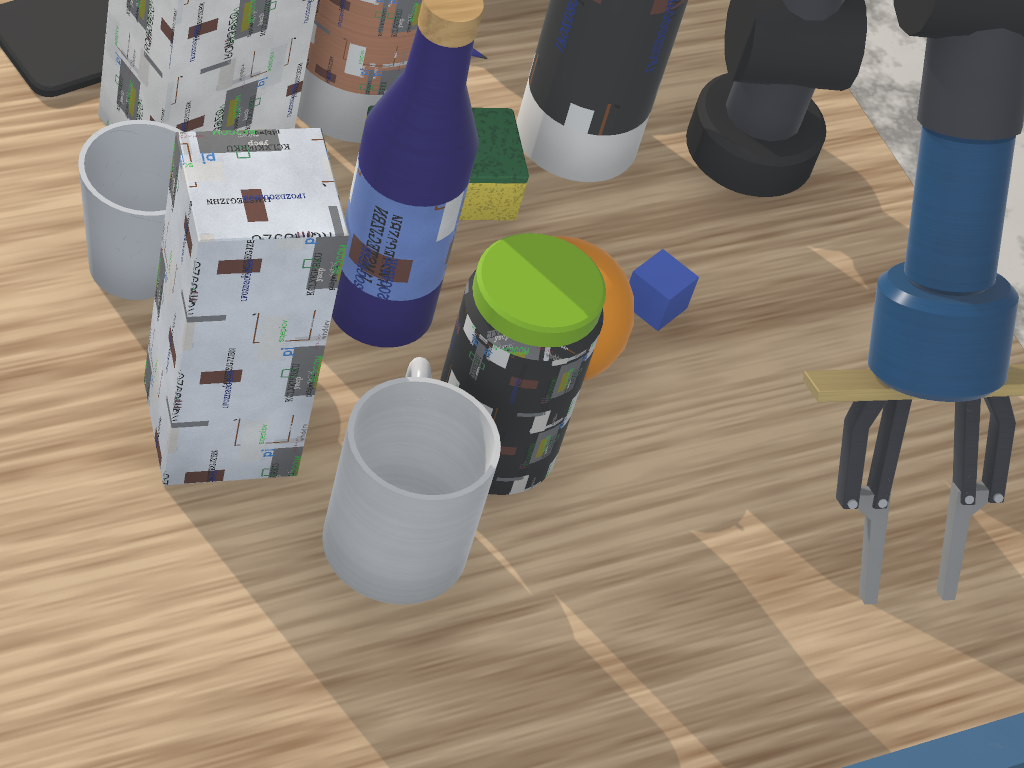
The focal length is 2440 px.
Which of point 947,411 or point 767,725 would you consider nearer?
point 767,725

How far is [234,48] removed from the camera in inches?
52.78

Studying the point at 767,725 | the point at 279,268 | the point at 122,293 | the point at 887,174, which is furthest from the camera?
the point at 887,174

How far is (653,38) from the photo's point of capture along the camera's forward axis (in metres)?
1.380

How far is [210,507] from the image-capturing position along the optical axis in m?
1.259

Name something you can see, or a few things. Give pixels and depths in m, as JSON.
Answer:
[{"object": "mug", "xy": [418, 457], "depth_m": 1.269}, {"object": "cube", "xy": [661, 289], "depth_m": 1.382}]

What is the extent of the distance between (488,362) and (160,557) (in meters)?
0.194

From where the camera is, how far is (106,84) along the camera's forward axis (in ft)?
4.570

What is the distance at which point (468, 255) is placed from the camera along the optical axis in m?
1.407

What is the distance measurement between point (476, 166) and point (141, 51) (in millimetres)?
201

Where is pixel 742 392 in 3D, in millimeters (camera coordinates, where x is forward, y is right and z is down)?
(1382, 131, 5)

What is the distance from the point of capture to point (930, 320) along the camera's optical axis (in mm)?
1110

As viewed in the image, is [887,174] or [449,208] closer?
[449,208]

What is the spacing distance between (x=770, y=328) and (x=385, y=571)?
1.035ft

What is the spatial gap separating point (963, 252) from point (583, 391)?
30.9 centimetres

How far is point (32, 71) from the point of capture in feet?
4.657

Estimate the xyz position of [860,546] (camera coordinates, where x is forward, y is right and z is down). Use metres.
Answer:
(1.328, 0.190, 0.089)

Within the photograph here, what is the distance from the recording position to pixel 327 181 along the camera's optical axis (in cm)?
115.8
